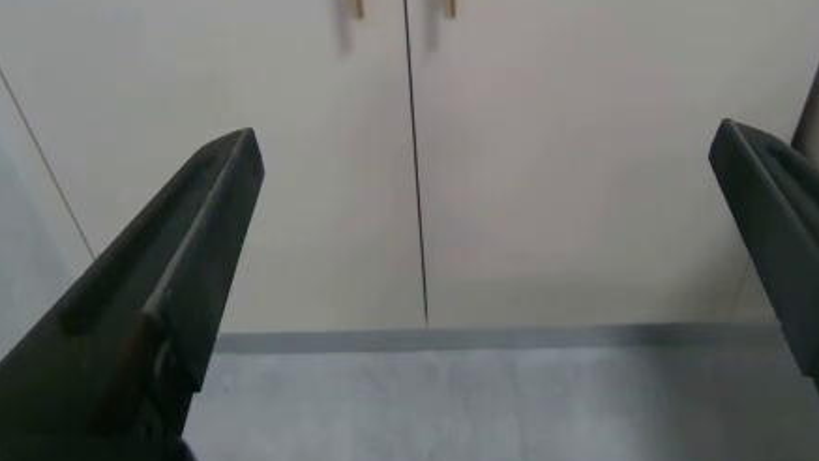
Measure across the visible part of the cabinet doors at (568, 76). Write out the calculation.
Physical span: about 39.9 cm
Endpoints: (413, 76), (812, 76)
Apparent span = 812 - 413 = 399 px
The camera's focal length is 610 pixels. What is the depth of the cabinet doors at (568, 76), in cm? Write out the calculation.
Distance = focal length * physical span / apparent span = 610 * 39.9 / 399 = 61.0 cm
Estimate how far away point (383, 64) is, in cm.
59.4
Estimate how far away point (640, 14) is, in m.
0.565
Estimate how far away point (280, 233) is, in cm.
72.8
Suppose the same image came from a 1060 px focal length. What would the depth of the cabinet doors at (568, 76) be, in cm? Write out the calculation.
Distance = focal length * physical span / apparent span = 1060 * 39.9 / 399 = 106.0 cm
